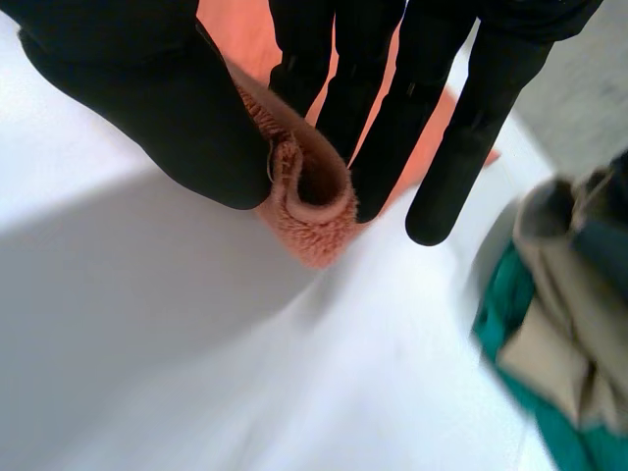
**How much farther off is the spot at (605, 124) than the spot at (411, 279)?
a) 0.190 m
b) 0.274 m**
b) 0.274 m

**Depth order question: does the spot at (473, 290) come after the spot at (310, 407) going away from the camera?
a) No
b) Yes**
b) Yes

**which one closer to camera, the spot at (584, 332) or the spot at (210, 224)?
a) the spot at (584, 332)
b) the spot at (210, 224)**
b) the spot at (210, 224)

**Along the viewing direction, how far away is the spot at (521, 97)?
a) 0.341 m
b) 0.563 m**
b) 0.563 m

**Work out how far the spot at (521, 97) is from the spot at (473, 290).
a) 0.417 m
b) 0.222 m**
a) 0.417 m

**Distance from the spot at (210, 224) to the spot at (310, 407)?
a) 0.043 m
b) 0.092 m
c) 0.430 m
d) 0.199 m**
b) 0.092 m

